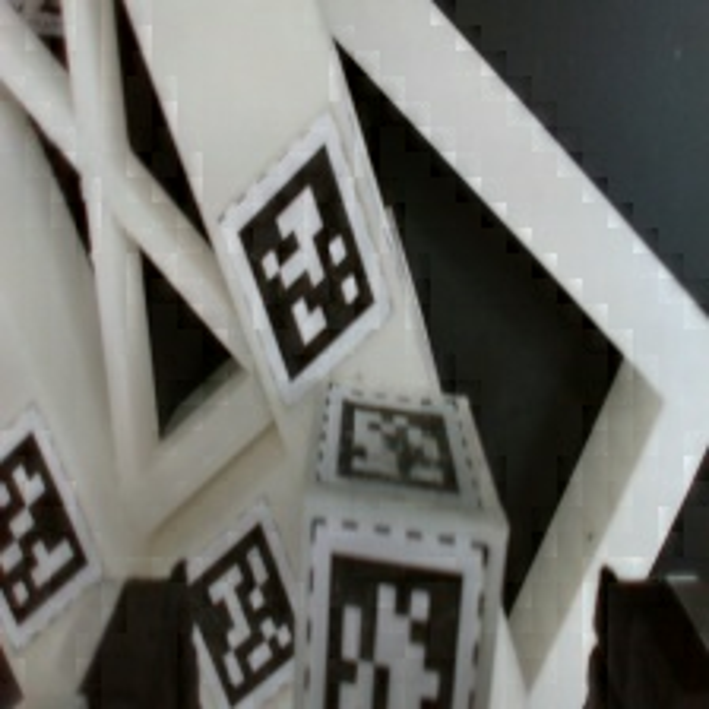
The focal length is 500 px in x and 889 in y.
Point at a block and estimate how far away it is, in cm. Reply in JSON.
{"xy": [403, 536], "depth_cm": 7.6}
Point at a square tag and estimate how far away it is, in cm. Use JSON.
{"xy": [302, 254], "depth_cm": 10.2}
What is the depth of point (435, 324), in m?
0.201
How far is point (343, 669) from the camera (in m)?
0.081
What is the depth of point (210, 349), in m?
0.201
